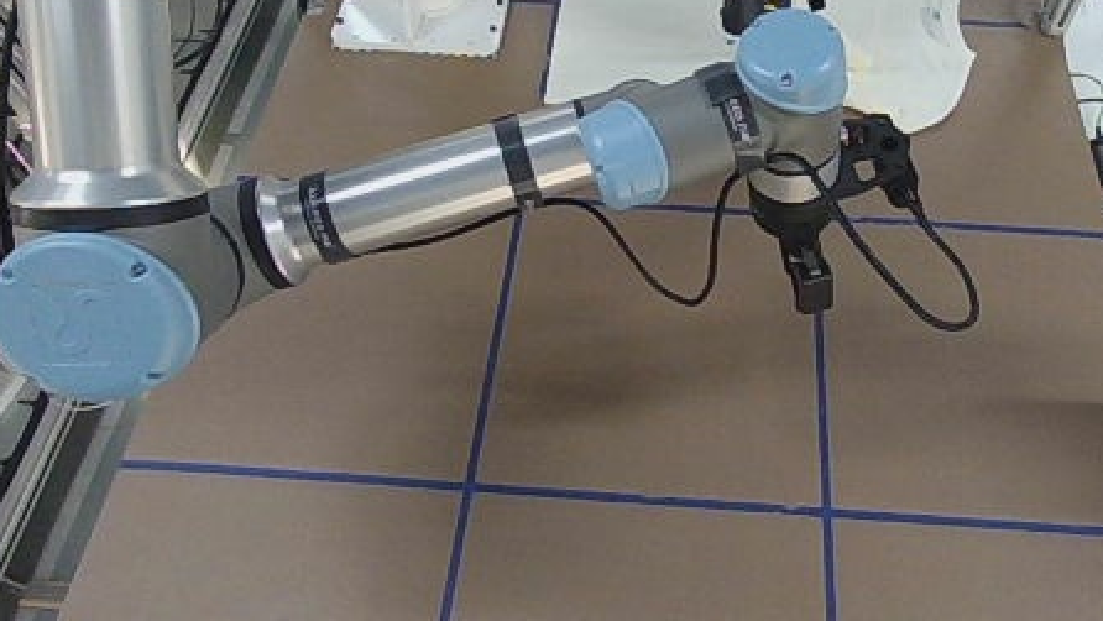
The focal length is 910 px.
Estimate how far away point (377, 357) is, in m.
1.115
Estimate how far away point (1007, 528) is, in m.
0.999
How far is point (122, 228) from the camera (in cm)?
56.9
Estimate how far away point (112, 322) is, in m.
0.567
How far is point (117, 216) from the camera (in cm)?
56.7
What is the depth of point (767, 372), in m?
1.104
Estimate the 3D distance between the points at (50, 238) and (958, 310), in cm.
97.0
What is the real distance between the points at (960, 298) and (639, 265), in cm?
41.4
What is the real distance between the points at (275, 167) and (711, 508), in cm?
75.8
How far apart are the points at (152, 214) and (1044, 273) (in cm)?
103.3
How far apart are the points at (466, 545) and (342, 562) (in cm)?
13.2
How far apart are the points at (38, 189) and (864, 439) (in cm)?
84.2
